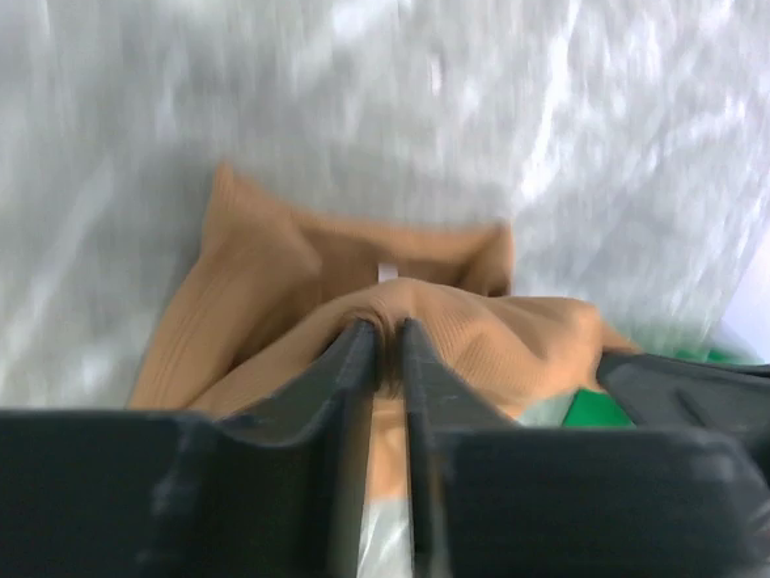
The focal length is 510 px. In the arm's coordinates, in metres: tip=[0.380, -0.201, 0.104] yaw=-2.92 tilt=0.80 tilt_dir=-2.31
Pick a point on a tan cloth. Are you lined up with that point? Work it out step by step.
Tan cloth: pixel (282, 277)
Where the gripper would land if it went straight down: (270, 245)
Offset right in the picture: about 0.002 m
Offset up in the picture: about -0.014 m
Picture right, in the arm's axes = (cos(yaw), sin(yaw)) = (cos(-2.92), sin(-2.92)) = (-0.976, -0.220)
Picture up, in the arm's axes = (-sin(yaw), cos(yaw)) = (0.220, -0.976)
Move = offset right * picture right + offset up * picture up = 0.002 * (-0.976, -0.220) + (-0.014) * (0.220, -0.976) = (-0.005, 0.013) m
Target = tip + move = (0.380, -0.201) + (-0.005, 0.013) = (0.375, -0.188) m
Length of the move = sqrt((-0.005)^2 + 0.013^2) = 0.014 m
Lined up (within 0.02 m)? 0.014 < 0.02, so yes
